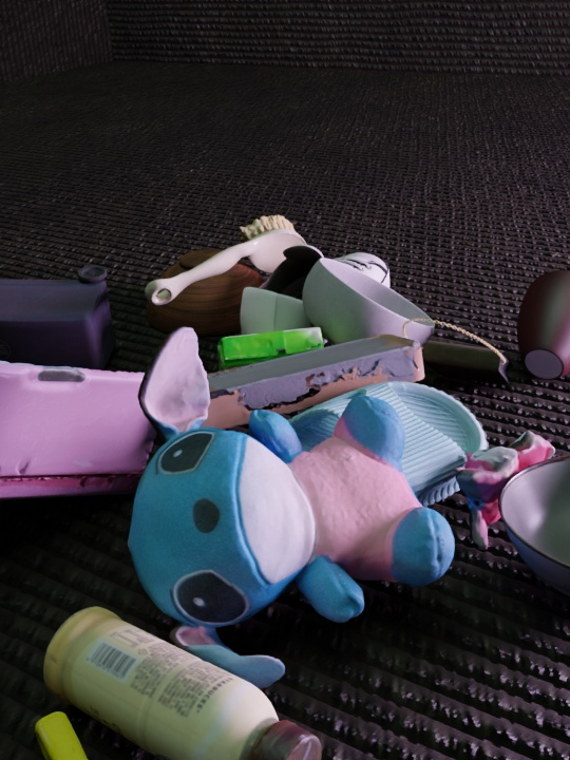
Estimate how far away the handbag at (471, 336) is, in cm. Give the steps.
Opposite edges: (414, 319), (508, 380)
Real size across the view ≈ 9.7 cm
Apparent size = √((508 - 414)² + (380 - 319)²) = 112 px
Focal length ≈ 970 px
Distance from the camera = focal length · real size / apparent size = 970 · 9.7 / 112 = 84.0 cm
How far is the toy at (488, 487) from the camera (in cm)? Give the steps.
Opposite edges: (547, 440), (474, 542)
Real size across the view ≈ 9.2 cm
Apparent size = √((547 - 474)² + (542 - 440)²) = 125 px
Distance from the camera = focal length · real size / apparent size = 970 · 9.2 / 125 = 71.4 cm
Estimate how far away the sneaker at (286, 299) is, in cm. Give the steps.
Opposite edges: (241, 333), (381, 259)
Real size across the view ≈ 17.3 cm
Apparent size = √((381 - 241)² + (333 - 259)²) = 158 px
Distance from the camera = focal length · real size / apparent size = 970 · 17.3 / 158 = 106.2 cm
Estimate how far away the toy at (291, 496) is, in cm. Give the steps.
Opposite edges: (191, 330), (191, 653)
Real size across the view ≈ 20.3 cm
Apparent size = 653 - 330 = 323 px
Distance from the camera = focal length · real size / apparent size = 970 · 20.3 / 323 = 61.0 cm
